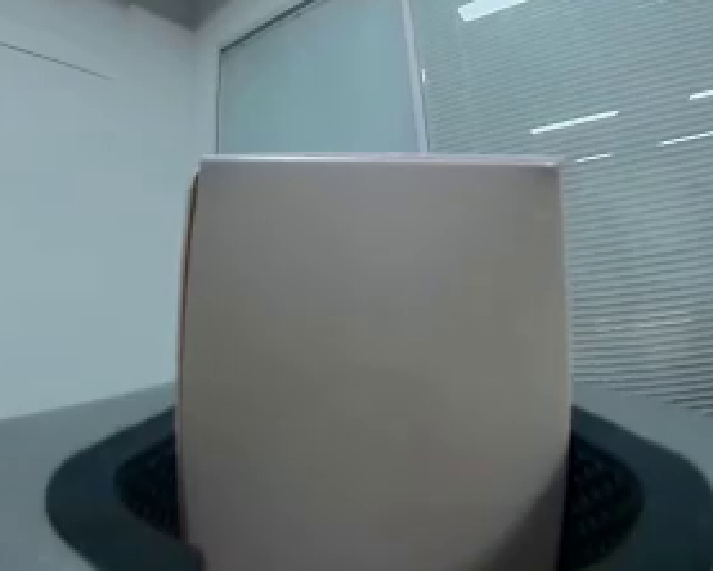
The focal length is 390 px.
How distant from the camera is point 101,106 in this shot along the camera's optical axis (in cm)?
153.4

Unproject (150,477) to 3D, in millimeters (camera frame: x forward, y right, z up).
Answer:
(89, -49, -48)

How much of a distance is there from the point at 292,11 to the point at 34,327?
1.763m

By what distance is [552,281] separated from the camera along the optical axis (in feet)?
0.253

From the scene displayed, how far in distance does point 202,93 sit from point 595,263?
2.011 m

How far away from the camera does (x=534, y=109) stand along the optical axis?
982mm

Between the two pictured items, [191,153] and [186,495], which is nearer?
[186,495]

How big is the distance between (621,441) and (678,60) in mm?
1196

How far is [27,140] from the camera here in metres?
1.279

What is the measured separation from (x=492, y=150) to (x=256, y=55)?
1278 millimetres

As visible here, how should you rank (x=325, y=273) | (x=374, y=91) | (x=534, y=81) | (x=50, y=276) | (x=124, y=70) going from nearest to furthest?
(x=325, y=273), (x=534, y=81), (x=374, y=91), (x=50, y=276), (x=124, y=70)

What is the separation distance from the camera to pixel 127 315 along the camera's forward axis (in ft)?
5.544

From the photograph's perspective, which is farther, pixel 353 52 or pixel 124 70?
pixel 124 70

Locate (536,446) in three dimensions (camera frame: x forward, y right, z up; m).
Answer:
(0.083, 0.039, -0.037)

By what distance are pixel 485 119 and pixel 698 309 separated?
0.802m

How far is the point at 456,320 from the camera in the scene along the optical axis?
0.078 m

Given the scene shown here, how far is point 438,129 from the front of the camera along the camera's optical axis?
3.790 ft

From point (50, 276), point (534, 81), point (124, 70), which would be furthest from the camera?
point (124, 70)

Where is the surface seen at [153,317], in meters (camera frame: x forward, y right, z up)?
(1.796, -0.962, -0.187)

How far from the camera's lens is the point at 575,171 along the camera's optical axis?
94.8cm

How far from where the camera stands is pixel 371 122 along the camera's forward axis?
1.303 metres

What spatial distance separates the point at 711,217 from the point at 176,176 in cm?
220.7

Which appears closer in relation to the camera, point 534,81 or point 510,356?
point 510,356
